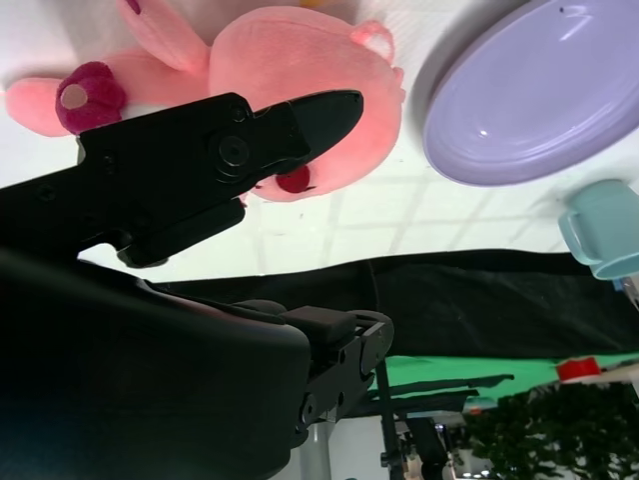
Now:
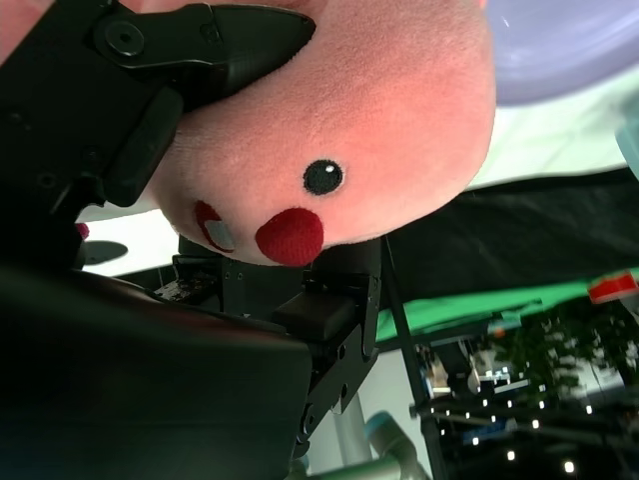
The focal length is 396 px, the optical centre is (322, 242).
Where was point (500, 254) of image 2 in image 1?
[477, 324]
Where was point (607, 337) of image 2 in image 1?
[589, 445]
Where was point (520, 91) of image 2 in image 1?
[485, 176]
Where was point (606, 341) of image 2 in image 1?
[588, 449]
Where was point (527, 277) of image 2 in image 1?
[500, 348]
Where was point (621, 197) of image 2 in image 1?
[587, 288]
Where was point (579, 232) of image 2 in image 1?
[549, 314]
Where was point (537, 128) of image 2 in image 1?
[502, 208]
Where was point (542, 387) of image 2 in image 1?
out of view
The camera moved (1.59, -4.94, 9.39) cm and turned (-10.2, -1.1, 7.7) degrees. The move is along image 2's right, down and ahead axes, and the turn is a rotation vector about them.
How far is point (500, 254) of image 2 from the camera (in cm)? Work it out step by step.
In image 1: (477, 324)
Lens distortion: small
Corrected for the turn = (477, 324) rotated by (10.2, 1.1, -7.7) degrees = (488, 231)
Disparity in y = 231 - 254 = -23 px
Pixels from centre = 231 - 242 = -11 px
Depth = (focal length * move down - pixels from centre * move ahead) / disparity = (396 * (-4.94) - (-11) * 9.39) / (-23) = (-1956.24 - (-103.29)) / (-23) = -1852.95 / (-23) = 80.6 cm
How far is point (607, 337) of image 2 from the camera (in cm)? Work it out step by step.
In image 1: (589, 445)
Lens distortion: small
Corrected for the turn = (589, 445) rotated by (10.2, 1.1, -7.7) degrees = (602, 330)
Disparity in y = 330 - 337 = -7 px, too small to triangulate
Estimated depth: about 412.6 cm
